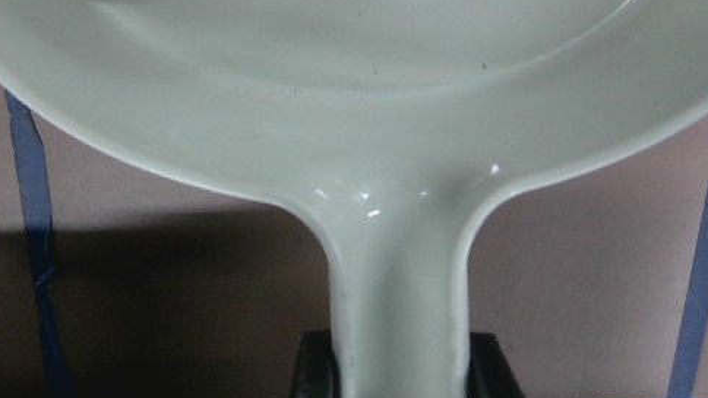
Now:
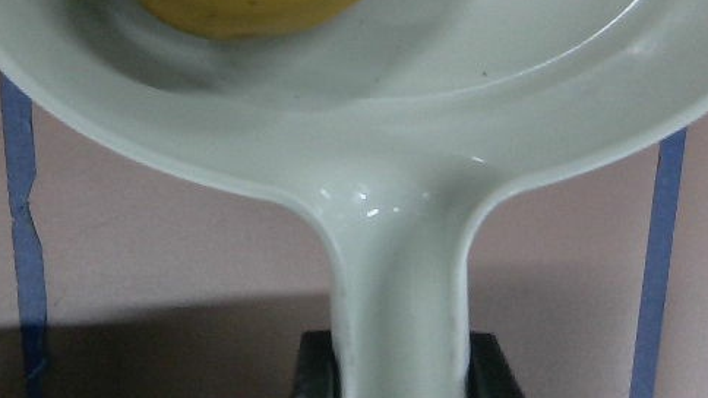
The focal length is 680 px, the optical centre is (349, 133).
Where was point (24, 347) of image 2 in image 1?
[30, 253]
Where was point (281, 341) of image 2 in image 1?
[306, 251]
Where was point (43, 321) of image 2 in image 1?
[48, 225]
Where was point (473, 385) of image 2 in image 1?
on the gripper
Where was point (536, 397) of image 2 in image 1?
[581, 314]
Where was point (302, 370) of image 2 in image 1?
on the gripper
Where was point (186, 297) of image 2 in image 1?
[202, 202]
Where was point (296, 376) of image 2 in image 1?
on the gripper
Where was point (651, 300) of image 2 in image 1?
out of view
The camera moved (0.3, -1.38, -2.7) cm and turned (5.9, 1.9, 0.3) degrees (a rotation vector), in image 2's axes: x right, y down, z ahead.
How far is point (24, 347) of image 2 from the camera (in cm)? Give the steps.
Match in image 1: (30, 253)
Lens distortion: small
Corrected for the turn = (30, 253) rotated by (-5.9, -1.9, -0.3) degrees = (-5, 331)
Shift in x = -5 - 24 = -29 px
Pixels from centre = -5 - 349 = -354 px
Depth = (focal length × move right - pixels from centre × move ahead) / shift = (680 × 0.3 - (-354) × (-2.7)) / (-29) = (204 - 955.8) / (-29) = -751.8 / (-29) = 25.9 cm
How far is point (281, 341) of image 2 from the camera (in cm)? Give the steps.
Match in image 1: (306, 251)
Lens distortion: small
Corrected for the turn = (306, 251) rotated by (-5.9, -1.9, -0.3) degrees = (283, 325)
Shift in y = 325 - 341 = -16 px
Pixels from centre = 325 - 133 = 192 px
Depth = (focal length × move down - pixels from centre × move ahead) / shift = (680 × (-1.38) - 192 × (-2.7)) / (-16) = (-938.4 - (-518.4)) / (-16) = -420 / (-16) = 26.2 cm
